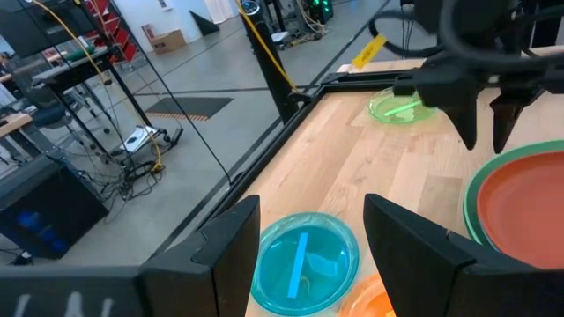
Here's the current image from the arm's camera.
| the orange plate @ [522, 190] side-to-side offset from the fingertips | right 262 millimeters |
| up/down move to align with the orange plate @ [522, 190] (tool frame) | down 87 millimeters |
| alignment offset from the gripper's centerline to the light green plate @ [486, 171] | right 244 millimeters / down 78 millimeters |
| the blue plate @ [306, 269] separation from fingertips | 289 millimeters |
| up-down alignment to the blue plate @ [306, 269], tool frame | down 204 millimeters |
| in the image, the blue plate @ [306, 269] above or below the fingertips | below |
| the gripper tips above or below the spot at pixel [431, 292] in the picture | above |
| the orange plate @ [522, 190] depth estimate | 324 millimeters |
